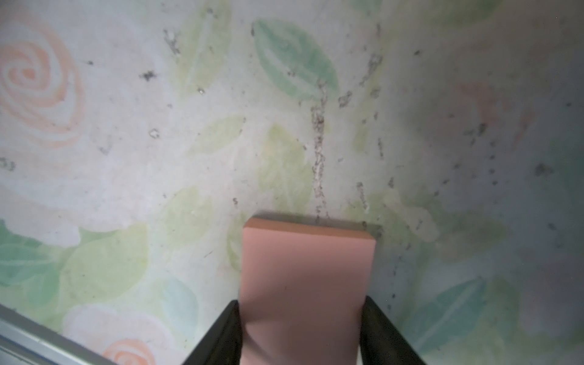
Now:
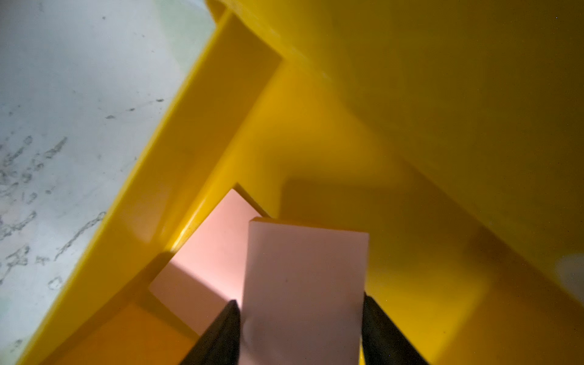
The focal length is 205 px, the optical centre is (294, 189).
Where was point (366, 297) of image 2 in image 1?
on the gripper
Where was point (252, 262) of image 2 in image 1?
moved
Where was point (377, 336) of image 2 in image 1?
on the gripper
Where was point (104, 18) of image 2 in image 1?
out of view
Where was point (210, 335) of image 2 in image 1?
on the gripper
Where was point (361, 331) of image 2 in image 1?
on the gripper
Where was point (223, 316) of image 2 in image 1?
on the gripper
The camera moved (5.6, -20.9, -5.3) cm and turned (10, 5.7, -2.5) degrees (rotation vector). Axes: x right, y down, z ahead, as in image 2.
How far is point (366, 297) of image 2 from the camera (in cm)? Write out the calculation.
In image 1: it moves with the camera, so can't triangulate
Estimated depth ≈ 9.0 cm
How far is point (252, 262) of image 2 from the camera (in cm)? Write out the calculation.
In image 1: it moved, so can't triangulate
Estimated depth ≈ 8.6 cm
